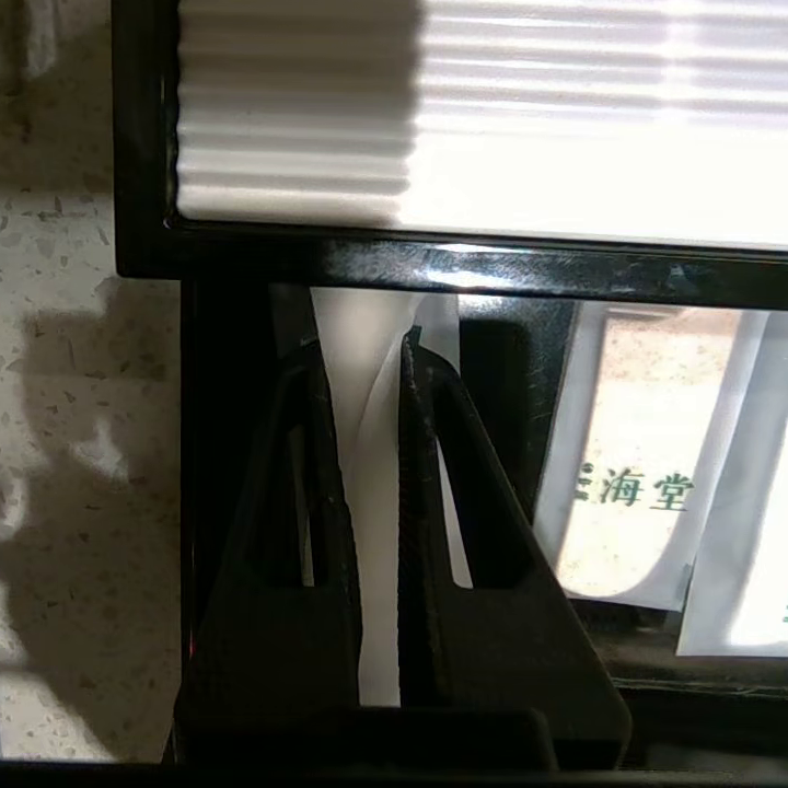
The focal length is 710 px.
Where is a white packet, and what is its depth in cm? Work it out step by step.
Position in the image: (660, 359)
Endpoints: (552, 429), (719, 466)
Size in pixels = sqrt((719 - 552)^2 + (466 - 429)^2) = 171 px
Actual size: about 3.7 cm
Depth = focal length * actual size / size in pixels = 710 * 3.7 / 171 = 15.4 cm
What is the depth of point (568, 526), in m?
0.161
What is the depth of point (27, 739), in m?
0.207
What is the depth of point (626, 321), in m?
0.145
